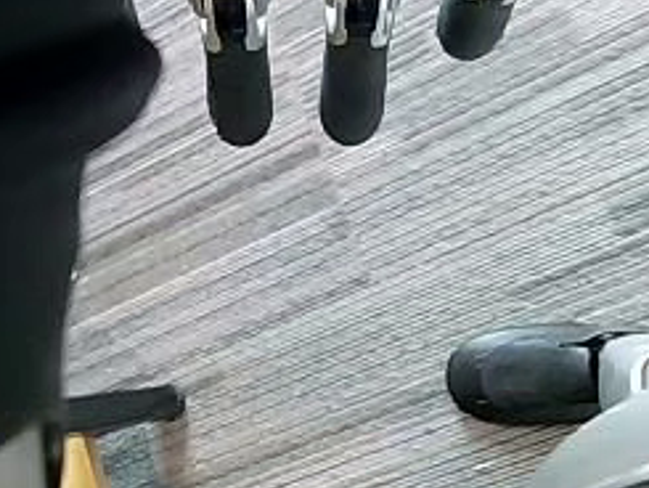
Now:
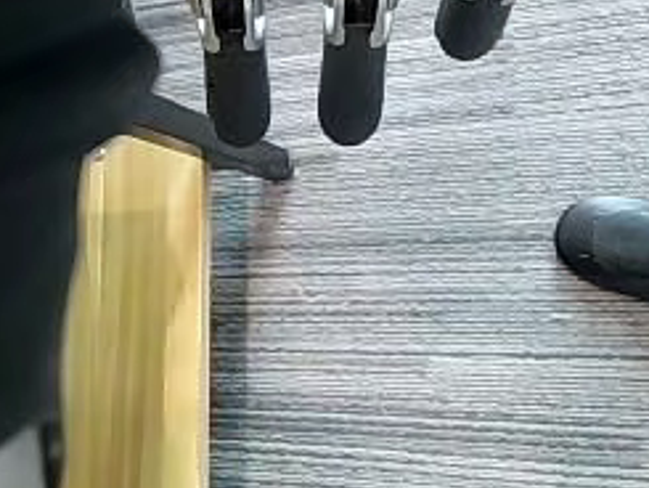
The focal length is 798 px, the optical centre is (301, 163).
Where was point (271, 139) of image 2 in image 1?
[155, 375]
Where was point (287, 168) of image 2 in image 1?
[177, 404]
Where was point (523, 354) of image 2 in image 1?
out of view
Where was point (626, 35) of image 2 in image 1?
[443, 178]
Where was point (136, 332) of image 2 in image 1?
out of view
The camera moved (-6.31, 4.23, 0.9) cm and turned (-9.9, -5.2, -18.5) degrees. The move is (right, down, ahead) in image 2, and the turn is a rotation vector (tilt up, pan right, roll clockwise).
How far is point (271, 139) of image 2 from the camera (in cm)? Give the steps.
In image 1: (155, 375)
Lens distortion: small
Without the rotation = (155, 375) rotated by (9.9, 5.2, 18.5) degrees = (195, 190)
Shift in x = 195 − 271 = -76 px
Pixels from centre = 195 − 301 = -106 px
Depth = (focal length × move right − pixels from centre × move ahead) ÷ shift = (798 × (-6.31) − (-106) × 0.9) ÷ (-76) = (-5035.38 − (-95.4)) ÷ (-76) = -4939.98 ÷ (-76) = 65.0 cm
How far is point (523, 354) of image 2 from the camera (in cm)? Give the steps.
In image 1: out of view, so can't triangulate
Estimated depth ≈ 55.6 cm
